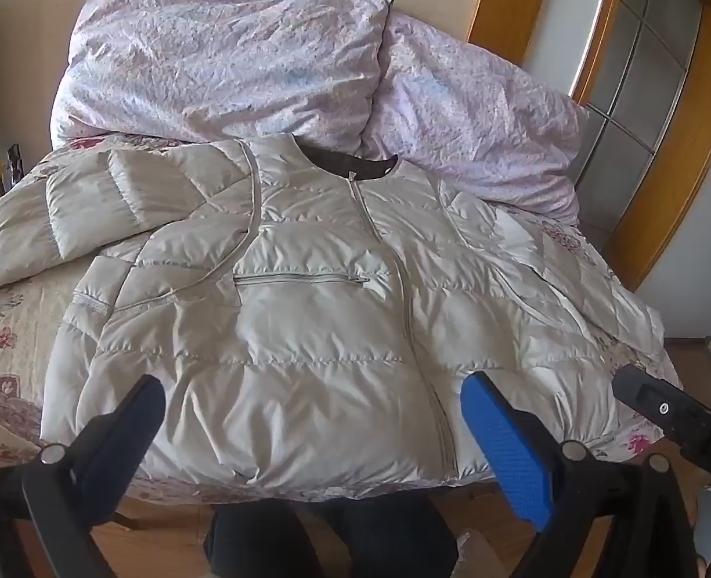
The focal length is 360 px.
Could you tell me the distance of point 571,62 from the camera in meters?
0.69

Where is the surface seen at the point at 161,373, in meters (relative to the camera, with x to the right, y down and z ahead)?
(-0.133, 0.060, 0.215)

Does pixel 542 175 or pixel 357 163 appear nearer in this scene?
pixel 357 163

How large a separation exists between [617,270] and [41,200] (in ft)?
6.97

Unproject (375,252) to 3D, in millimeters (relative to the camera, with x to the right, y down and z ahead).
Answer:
(20, -37, 365)

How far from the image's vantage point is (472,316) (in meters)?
0.35

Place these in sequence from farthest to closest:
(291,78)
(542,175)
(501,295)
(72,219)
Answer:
(542,175)
(291,78)
(501,295)
(72,219)

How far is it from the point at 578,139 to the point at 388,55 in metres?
0.55

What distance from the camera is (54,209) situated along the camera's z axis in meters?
0.31

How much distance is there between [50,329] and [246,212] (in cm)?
25.8

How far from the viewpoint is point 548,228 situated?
719 millimetres

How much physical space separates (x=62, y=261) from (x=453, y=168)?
0.67 meters

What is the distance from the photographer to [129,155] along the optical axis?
383 millimetres

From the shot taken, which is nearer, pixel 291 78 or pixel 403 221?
pixel 403 221

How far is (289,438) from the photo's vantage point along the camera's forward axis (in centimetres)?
20.0

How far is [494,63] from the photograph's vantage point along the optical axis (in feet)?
2.01

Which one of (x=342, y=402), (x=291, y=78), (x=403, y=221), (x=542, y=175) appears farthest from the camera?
(x=542, y=175)

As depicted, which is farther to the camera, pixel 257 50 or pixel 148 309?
pixel 257 50

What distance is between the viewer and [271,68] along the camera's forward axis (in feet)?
1.74

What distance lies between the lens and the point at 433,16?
2.009 ft

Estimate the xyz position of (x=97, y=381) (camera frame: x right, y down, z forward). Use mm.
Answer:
(-172, 65, 188)

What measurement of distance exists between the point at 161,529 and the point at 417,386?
0.86 meters

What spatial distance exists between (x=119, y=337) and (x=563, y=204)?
883 mm
